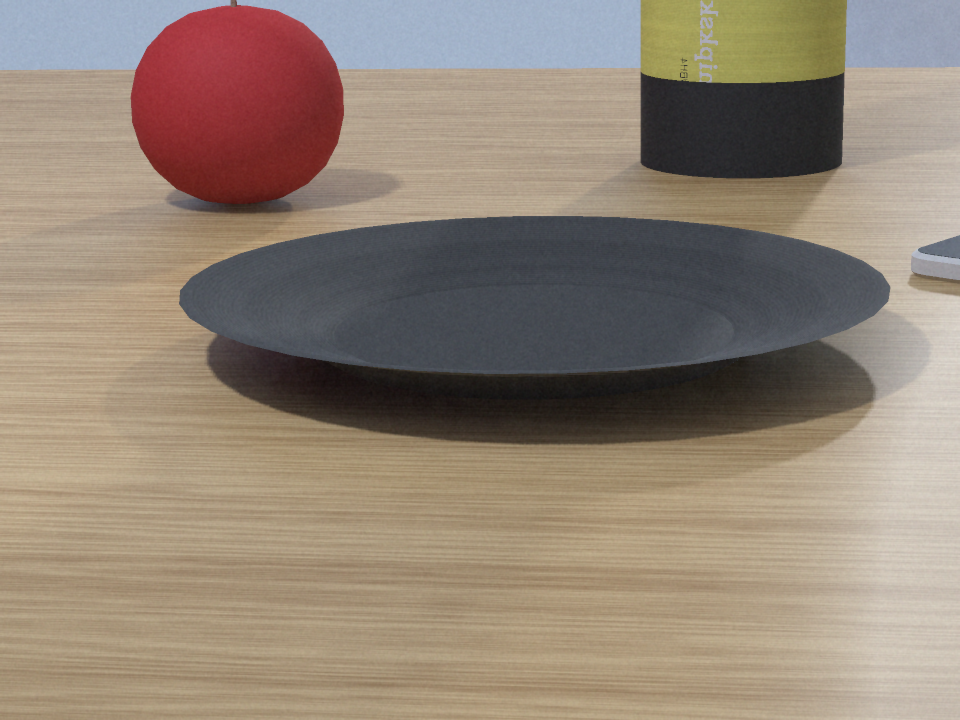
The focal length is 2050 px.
### Give the depth of pixel (x=839, y=349) relative to the camera.
The camera is 58.4cm from pixel (x=839, y=349).

### distance from camera to the plate at (x=534, y=302)?
63.0cm from the camera.

### Depth of pixel (x=720, y=118) from the viewer?
Pixel (x=720, y=118) sits about 85.6cm away.

### closer one? pixel (x=817, y=89) / pixel (x=776, y=287)
Pixel (x=776, y=287), I think.

### Report the point-to-point distance between pixel (x=817, y=89) and the plate at (x=534, y=302).
It's about 27.9cm.

### Am I right that pixel (x=696, y=478) is closer to the camera than pixel (x=650, y=250), or not? (yes/no)
Yes

### For the log: distance between pixel (x=839, y=349) and pixel (x=776, y=287)?
I'd say 3.7cm.

### Would you say pixel (x=428, y=271) lies more than 87cm from where the camera is? (yes/no)
No

